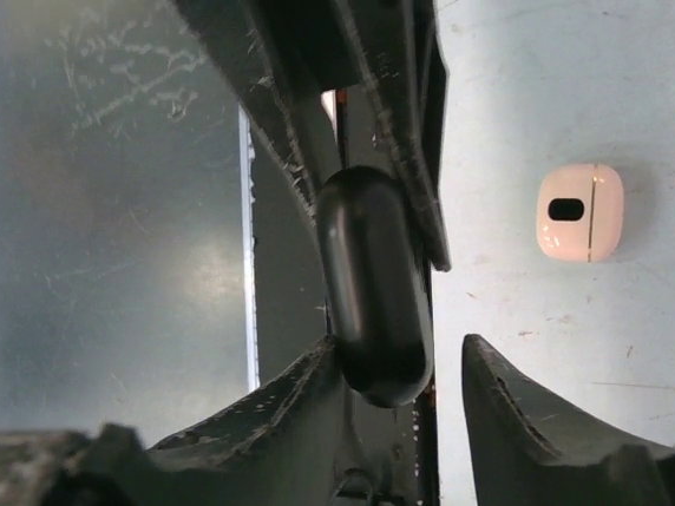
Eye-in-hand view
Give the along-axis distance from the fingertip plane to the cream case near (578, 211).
12 cm from the fingertips.
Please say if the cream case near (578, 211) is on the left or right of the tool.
It's right for the cream case near (578, 211).
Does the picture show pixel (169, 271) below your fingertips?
No.
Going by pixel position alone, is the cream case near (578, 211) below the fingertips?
No.
